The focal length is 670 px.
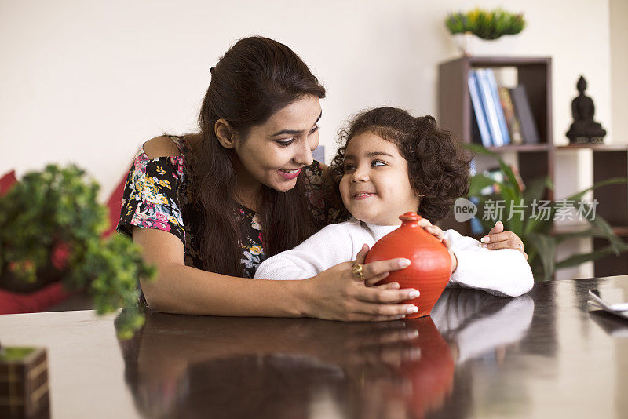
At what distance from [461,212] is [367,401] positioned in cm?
273

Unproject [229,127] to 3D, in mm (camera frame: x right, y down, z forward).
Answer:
(-202, -197, 1609)

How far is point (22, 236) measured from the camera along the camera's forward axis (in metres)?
0.58

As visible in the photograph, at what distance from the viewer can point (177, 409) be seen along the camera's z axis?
27.4 inches

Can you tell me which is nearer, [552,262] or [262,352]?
[262,352]

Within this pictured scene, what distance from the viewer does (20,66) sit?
324cm

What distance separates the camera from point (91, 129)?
3318 millimetres

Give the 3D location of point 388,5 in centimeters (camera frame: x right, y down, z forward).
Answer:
(41, -112, 368)

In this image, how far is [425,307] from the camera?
1.15 metres

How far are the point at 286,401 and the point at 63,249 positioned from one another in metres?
0.28

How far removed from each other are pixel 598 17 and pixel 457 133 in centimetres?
128

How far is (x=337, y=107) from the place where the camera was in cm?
364

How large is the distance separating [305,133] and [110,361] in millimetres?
789

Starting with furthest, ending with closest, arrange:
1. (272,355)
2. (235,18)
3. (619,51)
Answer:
(619,51) → (235,18) → (272,355)

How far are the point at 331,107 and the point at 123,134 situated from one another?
1097 mm

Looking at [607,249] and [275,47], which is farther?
[607,249]

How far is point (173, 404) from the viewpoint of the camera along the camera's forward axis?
2.33 ft

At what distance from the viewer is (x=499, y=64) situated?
364 cm

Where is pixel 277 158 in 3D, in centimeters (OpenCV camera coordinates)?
(-8, -12, 153)

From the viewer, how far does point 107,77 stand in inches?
131

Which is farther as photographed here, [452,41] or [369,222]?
[452,41]

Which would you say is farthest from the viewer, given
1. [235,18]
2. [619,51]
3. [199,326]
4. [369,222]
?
[619,51]

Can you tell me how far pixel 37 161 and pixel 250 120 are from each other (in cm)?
213
